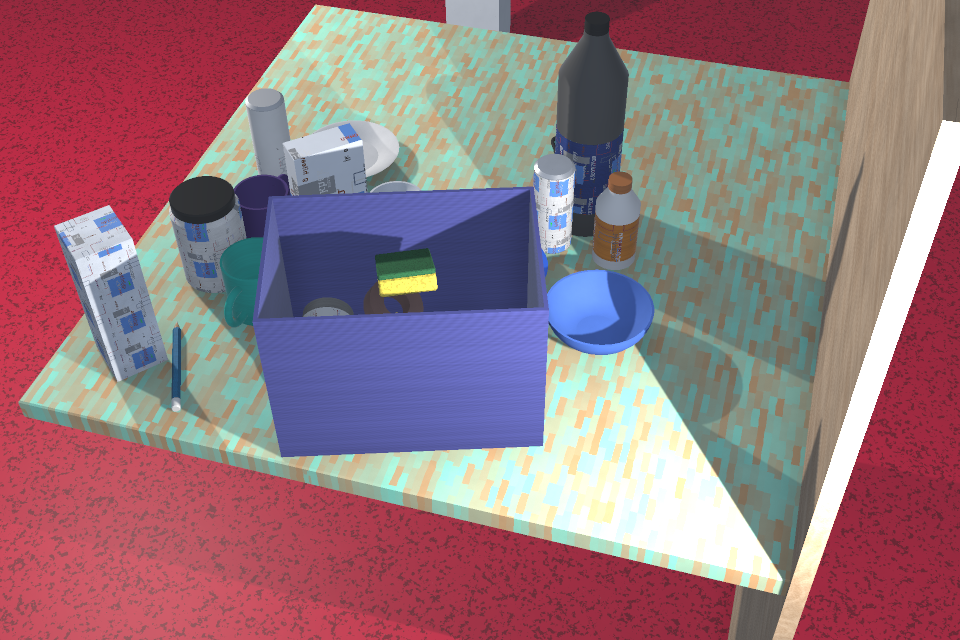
Q: Can you tell how far the pencil @ x=176, y=368 is from the camera?
a) 5.94 m b) 12.16 m c) 2.90 m d) 1.42 m
A: d
Q: Work out how far the can @ x=554, y=201 is from the camera's viewpoint.
a) 0.16 m b) 0.34 m c) 0.72 m d) 1.50 m
A: d
Q: Give an estimate of the distance between the pencil @ x=176, y=368 and pixel x=91, y=237.
a) 0.86 m b) 0.42 m c) 0.10 m d) 0.20 m
A: d
Q: Check: the box @ x=112, y=291 nearer than 0.7 m to camera?
a) No b) Yes
A: a
Q: How much more depth does pixel x=831, y=622 have than pixel x=458, y=231?
a) 0.55 m b) 0.84 m
A: b
